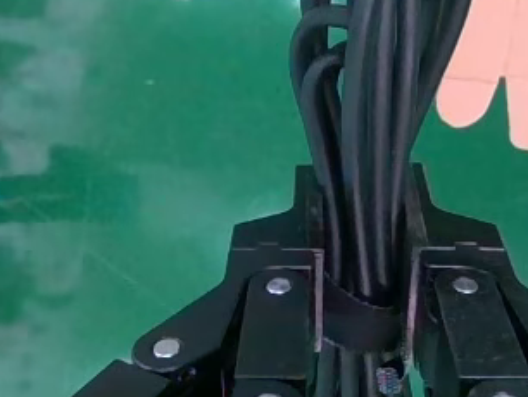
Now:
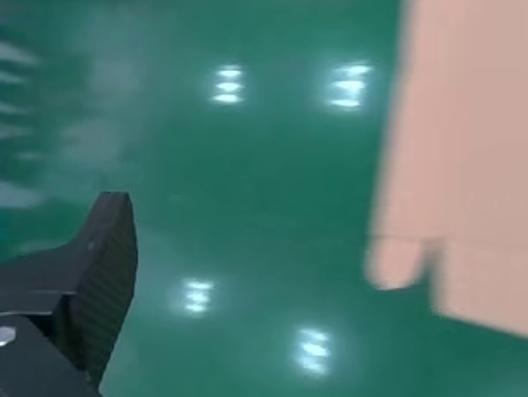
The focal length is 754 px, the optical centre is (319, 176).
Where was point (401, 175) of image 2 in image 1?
hidden
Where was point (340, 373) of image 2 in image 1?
hidden
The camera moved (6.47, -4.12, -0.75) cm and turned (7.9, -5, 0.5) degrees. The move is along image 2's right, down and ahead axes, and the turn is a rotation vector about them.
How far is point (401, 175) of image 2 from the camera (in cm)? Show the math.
In image 1: hidden, so can't triangulate
Depth by eye ~ 60.2 cm
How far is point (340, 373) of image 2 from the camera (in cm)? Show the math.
In image 1: hidden, so can't triangulate
Depth by eye ~ 68.1 cm
